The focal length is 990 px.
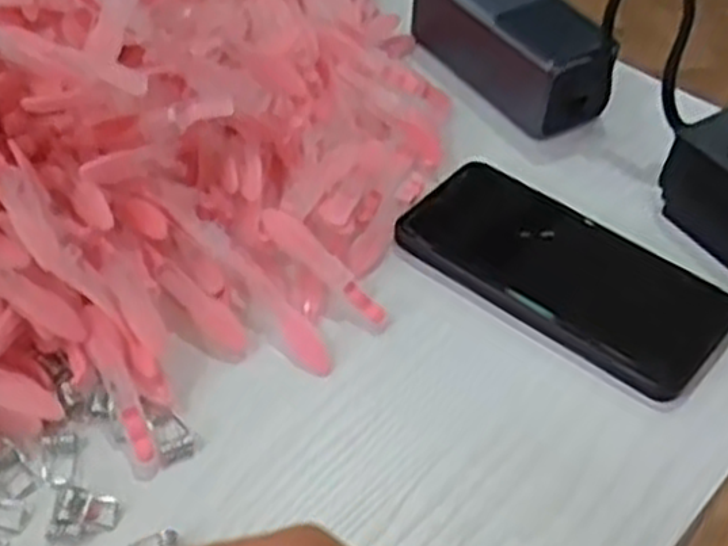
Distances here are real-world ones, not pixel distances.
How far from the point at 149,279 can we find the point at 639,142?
297 millimetres

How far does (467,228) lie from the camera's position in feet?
1.64

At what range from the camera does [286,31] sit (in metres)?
0.56

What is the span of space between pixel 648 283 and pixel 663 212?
63 millimetres

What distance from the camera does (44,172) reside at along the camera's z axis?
44.5 centimetres

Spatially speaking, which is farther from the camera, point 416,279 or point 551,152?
point 551,152

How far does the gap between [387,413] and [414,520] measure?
53 mm

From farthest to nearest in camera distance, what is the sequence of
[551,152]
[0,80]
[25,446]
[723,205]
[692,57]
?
1. [692,57]
2. [551,152]
3. [723,205]
4. [0,80]
5. [25,446]

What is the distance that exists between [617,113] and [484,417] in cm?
25.0

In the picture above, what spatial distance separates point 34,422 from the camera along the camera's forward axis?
1.308ft

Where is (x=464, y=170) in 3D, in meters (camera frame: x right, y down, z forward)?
(0.053, -0.055, 0.529)

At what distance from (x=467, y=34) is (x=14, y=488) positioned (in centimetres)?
36.2

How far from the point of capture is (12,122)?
446 mm

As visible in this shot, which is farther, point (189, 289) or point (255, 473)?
point (189, 289)

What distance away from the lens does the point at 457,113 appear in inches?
22.57

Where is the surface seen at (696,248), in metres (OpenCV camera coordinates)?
(0.170, -0.012, 0.509)

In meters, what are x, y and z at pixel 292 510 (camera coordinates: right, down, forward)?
(-0.029, 0.095, 0.389)

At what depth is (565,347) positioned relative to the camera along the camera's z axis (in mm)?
455

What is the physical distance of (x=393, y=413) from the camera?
42.2 centimetres

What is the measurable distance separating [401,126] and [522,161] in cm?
7.0

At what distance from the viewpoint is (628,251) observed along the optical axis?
49.4 cm

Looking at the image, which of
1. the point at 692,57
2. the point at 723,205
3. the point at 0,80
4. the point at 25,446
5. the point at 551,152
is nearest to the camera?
the point at 25,446

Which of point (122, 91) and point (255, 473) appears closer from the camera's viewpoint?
point (255, 473)
